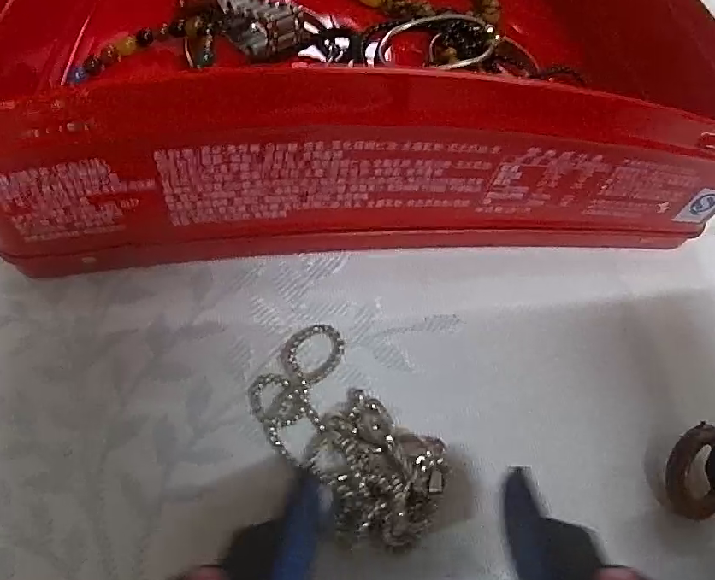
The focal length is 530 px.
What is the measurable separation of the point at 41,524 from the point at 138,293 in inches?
2.73

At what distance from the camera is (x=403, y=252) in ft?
0.519

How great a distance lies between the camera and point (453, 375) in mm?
142

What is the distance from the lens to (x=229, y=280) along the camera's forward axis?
5.77 inches

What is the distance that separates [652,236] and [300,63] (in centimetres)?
14.5

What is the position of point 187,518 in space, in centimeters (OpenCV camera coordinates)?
(-4.3, 5.4, 11.6)

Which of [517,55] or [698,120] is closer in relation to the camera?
[698,120]

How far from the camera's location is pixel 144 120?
9.7 centimetres

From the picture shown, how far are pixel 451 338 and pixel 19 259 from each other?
128 millimetres

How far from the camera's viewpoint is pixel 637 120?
0.112m

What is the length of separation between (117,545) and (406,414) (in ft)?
0.274

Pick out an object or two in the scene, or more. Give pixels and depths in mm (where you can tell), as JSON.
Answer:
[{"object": "silver chain", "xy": [371, 457]}, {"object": "brown wooden ring", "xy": [692, 474]}, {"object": "metal watch", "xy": [238, 14], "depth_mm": 179}, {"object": "red tin", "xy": [357, 195], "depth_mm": 132}]

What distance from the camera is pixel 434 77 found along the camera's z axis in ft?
0.324

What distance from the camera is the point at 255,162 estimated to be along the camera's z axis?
0.115 m

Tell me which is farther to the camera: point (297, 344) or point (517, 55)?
point (517, 55)

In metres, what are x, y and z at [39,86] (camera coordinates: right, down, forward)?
(-0.119, -0.079, 0.159)

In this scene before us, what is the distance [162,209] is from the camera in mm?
124

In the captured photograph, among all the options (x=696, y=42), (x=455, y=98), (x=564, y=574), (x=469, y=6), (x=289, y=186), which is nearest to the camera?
(x=564, y=574)
